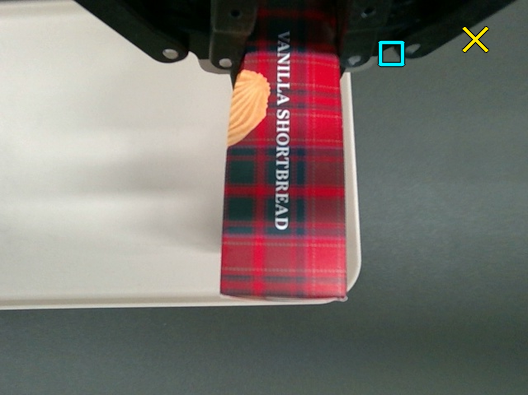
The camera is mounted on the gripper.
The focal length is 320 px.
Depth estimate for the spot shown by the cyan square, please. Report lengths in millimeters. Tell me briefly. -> It's roughly 276 mm from the lens.
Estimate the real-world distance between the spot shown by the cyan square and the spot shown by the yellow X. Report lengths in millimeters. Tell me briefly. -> Roughly 72 mm in a straight line.
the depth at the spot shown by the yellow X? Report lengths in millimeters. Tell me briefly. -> It's roughly 274 mm from the lens.
